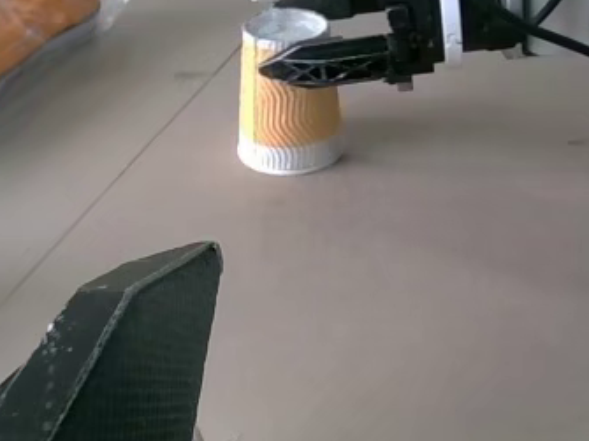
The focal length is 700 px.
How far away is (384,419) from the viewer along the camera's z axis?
11.04 inches

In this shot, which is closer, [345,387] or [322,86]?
[345,387]

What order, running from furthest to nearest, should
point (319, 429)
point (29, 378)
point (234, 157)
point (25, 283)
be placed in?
1. point (234, 157)
2. point (25, 283)
3. point (319, 429)
4. point (29, 378)

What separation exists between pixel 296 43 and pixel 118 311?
34.1 cm

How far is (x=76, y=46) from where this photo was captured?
1.933 feet

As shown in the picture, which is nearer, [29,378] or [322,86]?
[29,378]

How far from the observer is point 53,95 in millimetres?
526

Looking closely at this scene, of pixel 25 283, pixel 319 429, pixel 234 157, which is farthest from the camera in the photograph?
pixel 234 157

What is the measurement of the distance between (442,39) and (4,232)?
258 mm

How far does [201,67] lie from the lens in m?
0.559

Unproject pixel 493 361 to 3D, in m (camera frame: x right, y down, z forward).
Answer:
(0.089, 0.063, 0.302)

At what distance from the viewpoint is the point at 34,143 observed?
47.3 centimetres

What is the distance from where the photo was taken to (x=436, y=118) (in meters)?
0.480

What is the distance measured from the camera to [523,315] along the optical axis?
323mm

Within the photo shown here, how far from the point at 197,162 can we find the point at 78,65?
181 millimetres

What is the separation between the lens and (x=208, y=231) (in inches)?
15.37

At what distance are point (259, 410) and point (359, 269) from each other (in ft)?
0.324

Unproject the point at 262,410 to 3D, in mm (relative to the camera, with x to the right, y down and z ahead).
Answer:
(-12, 77, 288)

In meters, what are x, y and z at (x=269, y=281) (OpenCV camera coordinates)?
(-0.011, 0.030, 0.353)

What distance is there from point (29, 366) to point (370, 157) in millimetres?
387

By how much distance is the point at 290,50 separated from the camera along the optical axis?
15.49 inches

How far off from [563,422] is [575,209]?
158mm

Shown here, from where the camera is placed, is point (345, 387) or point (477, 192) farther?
point (477, 192)
